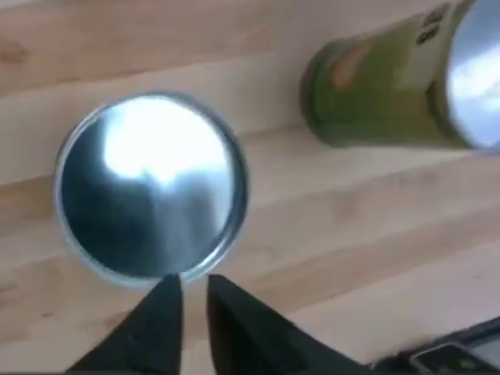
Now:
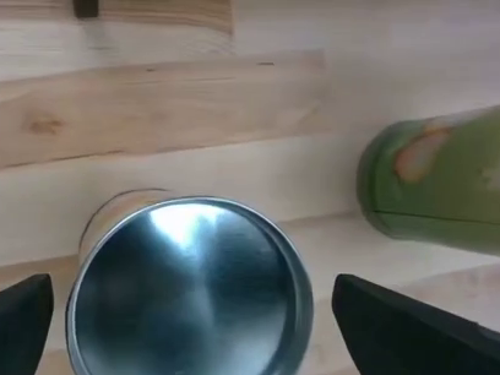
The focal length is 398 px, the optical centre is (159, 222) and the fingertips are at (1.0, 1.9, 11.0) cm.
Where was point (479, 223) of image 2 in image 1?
[390, 119]
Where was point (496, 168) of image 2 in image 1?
[403, 68]
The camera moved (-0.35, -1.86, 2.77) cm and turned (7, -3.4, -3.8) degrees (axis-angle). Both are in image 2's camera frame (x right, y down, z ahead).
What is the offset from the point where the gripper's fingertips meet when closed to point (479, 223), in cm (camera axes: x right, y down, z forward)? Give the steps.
In image 1: (390, 119)
Lens distortion: small
Without the rotation = (390, 119) rotated by (-7, 3.4, 3.8) degrees = (422, 183)
Shift in x = 422 - 479 = -57 px
Pixels from centre = 422 - 159 = 263 px
Depth = (focal length · move right - pixels from centre · move ahead) / shift = (398 · (-0.35) - 263 · 2.77) / (-57) = (-139.3 - 728.51) / (-57) = -867.81 / (-57) = 15.2 cm
Right of the camera ≈ 12.4 cm
Down from the camera ≈ 0.1 cm
From the fingertips = (right, down, depth) - fingertips = (12.4, 0.1, 15.2) - (1.0, 1.9, 11.0) = (11.4, -1.8, 4.2) cm
Between the fingers? no
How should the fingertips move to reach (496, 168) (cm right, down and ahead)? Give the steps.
In image 1: (403, 68)
Lens distortion: small
Without the rotation = (403, 68) rotated by (-7, 3.4, 3.8) degrees = (435, 134)
Shift in x = 435 - 496 = -61 px
Pixels from centre = 435 - 159 = 276 px
Depth = (focal length · move right - pixels from centre · move ahead) / shift = (398 · (-0.35) - 276 · 2.77) / (-61) = (-139.3 - 764.52) / (-61) = -903.82 / (-61) = 14.8 cm
Right of the camera ≈ 12.7 cm
Down from the camera ≈ -2.0 cm
From the fingertips = (right, down, depth) - fingertips = (12.7, -2.0, 14.8) - (1.0, 1.9, 11.0) = (11.7, -3.9, 3.8) cm
Between the fingers? no
